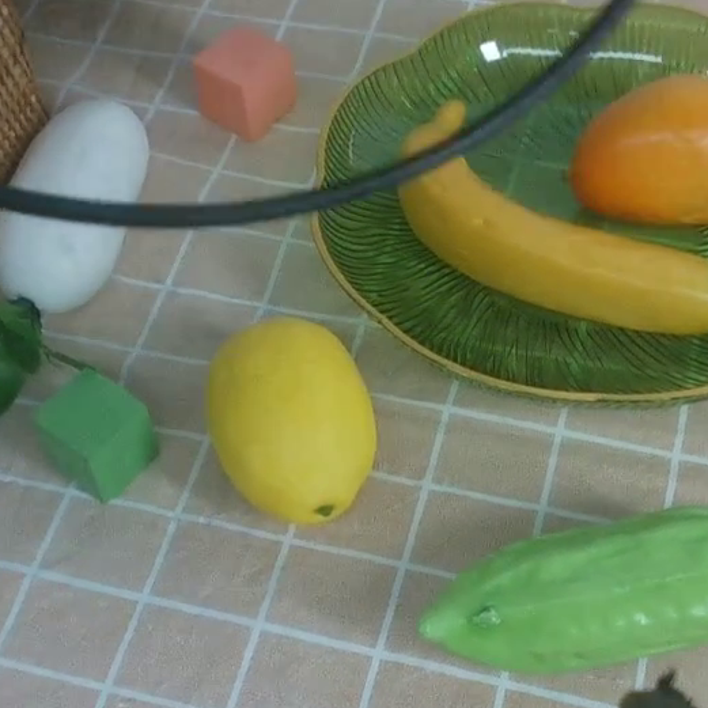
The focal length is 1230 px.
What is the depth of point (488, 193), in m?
0.540
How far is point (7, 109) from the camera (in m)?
0.563
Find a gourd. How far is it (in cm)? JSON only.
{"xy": [614, 593], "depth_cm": 43.3}
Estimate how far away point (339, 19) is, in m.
0.688
